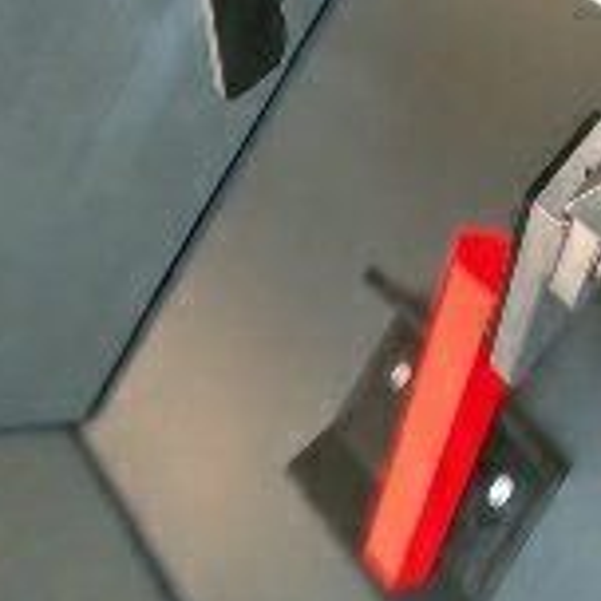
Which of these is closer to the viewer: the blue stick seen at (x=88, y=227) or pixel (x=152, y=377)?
Not found.
